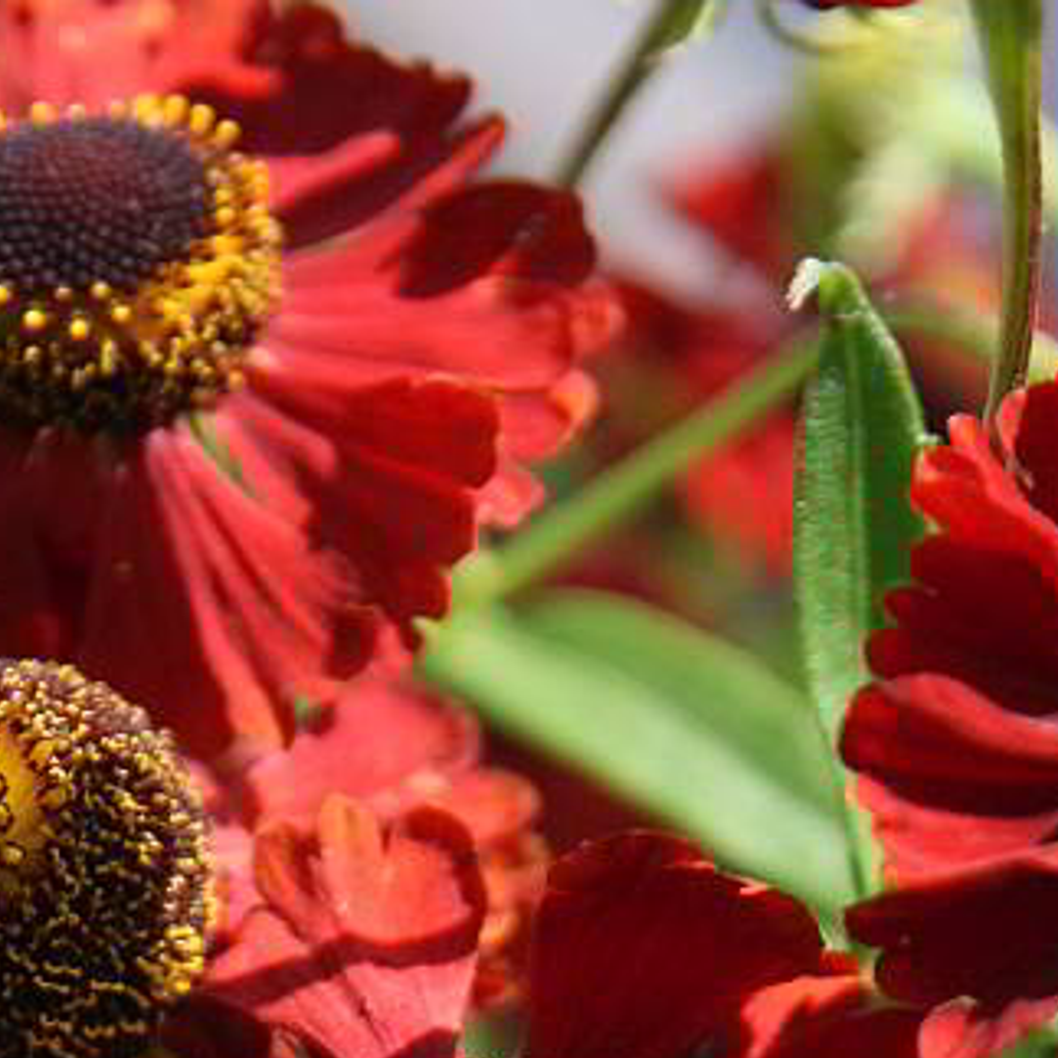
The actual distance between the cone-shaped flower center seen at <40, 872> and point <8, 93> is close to 6 cm.
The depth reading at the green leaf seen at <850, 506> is 25 cm.
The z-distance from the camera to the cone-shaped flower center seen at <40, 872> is 25 cm.
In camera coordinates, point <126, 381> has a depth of 27 cm.
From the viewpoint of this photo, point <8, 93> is 29 cm away.
